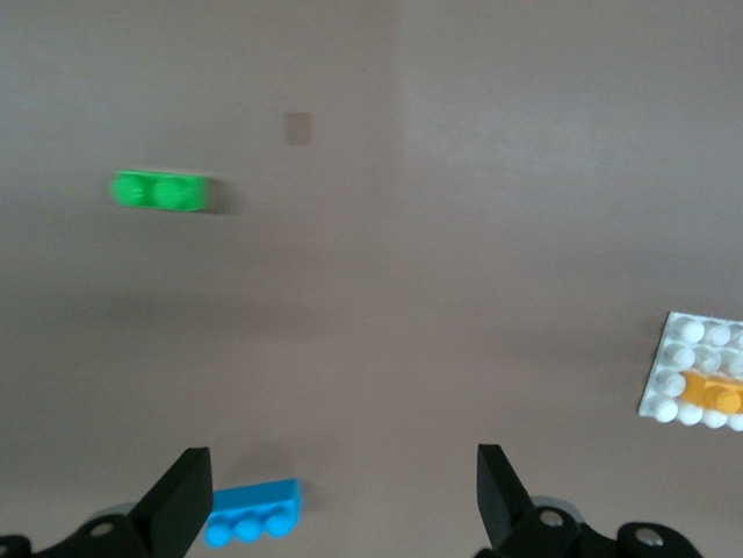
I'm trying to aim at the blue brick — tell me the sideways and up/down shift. Slide 4.9 inches to the left and 8.0 inches down.
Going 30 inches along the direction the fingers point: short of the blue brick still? No.
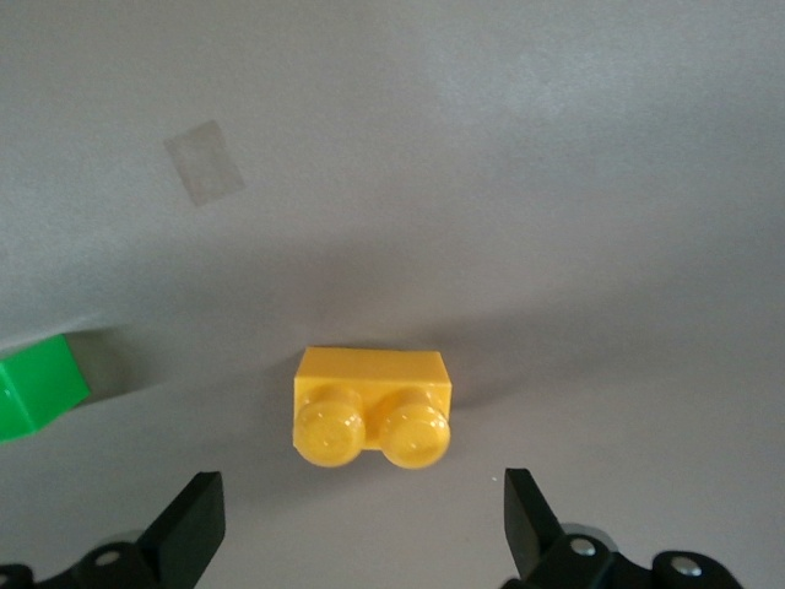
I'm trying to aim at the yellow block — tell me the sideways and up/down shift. Slide 0.1 inches to the left and 0.8 inches up.
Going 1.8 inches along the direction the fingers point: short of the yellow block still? No.
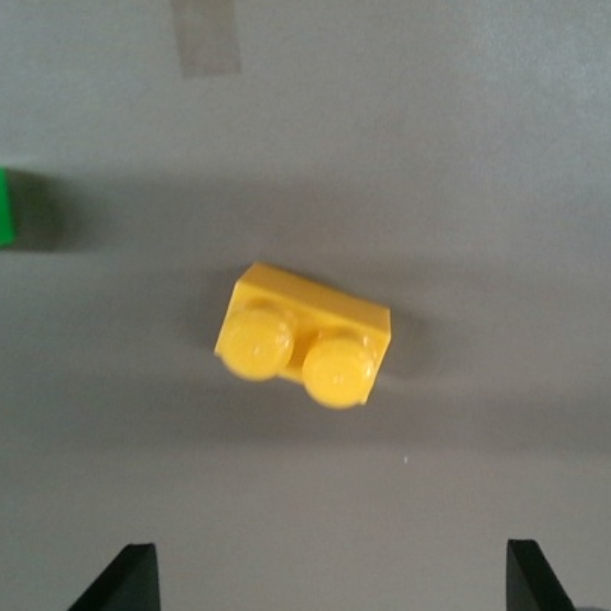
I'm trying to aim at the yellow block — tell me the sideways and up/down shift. Slide 0.7 inches to the left and 2.2 inches up.
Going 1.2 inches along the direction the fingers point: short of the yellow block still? Yes.
